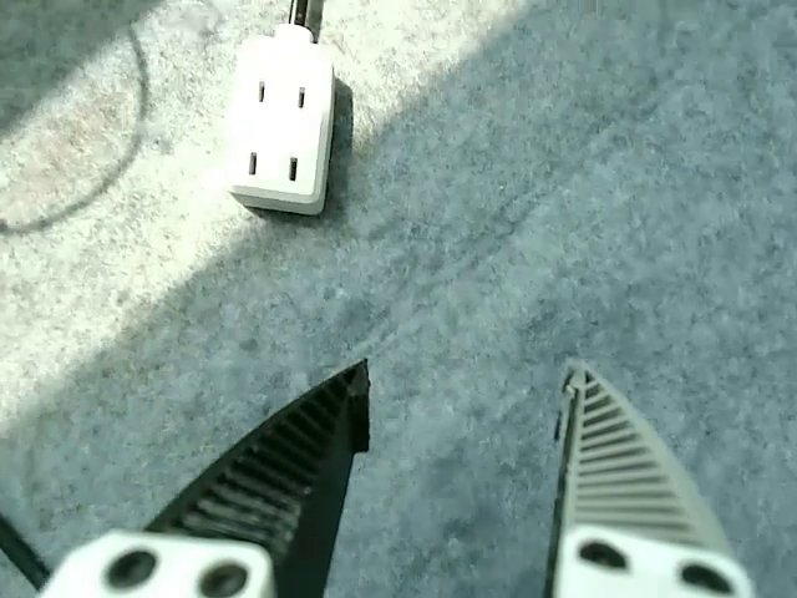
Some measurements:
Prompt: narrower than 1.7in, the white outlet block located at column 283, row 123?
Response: Yes.

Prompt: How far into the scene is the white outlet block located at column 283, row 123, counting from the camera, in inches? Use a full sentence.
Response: The white outlet block located at column 283, row 123 sits 6.7in from the camera.

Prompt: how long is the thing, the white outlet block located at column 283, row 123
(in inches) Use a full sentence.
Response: The longest visible dimension of the white outlet block located at column 283, row 123 is 2.3in.

